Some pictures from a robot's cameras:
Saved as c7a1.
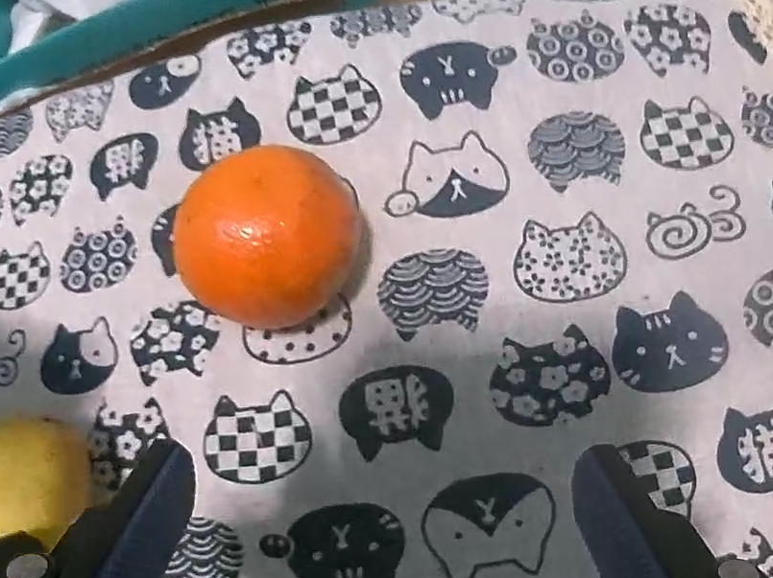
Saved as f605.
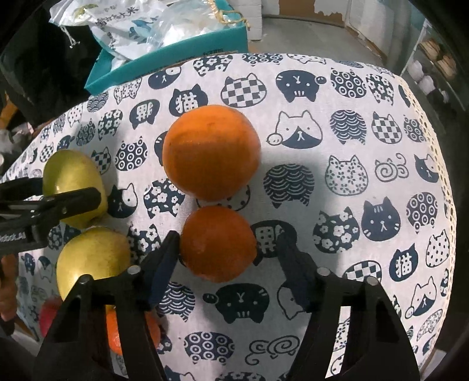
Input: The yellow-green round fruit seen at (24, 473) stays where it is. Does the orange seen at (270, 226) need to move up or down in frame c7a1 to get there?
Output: down
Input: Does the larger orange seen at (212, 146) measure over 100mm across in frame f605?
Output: no
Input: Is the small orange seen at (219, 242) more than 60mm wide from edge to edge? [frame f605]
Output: no
